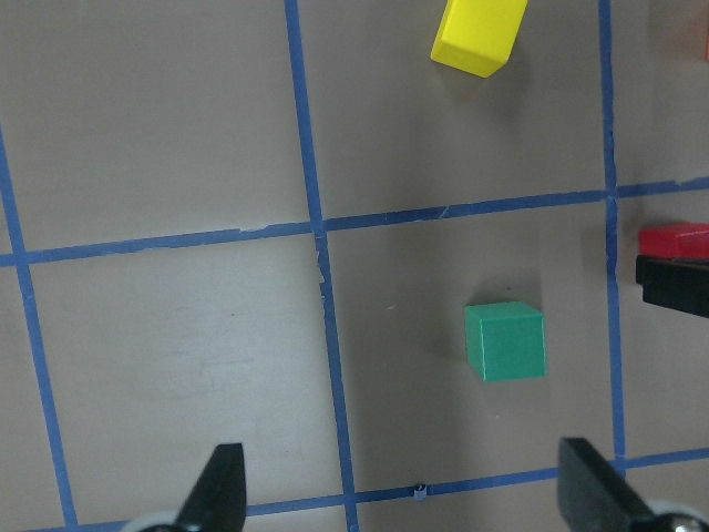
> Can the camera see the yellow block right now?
Yes
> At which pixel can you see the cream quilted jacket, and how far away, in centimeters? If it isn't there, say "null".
null
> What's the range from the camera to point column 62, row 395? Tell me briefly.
Roughly 42.5 cm from the viewpoint.
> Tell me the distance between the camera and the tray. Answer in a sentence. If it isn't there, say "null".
null
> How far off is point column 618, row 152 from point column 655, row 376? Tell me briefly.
Around 19.5 cm, point to point.
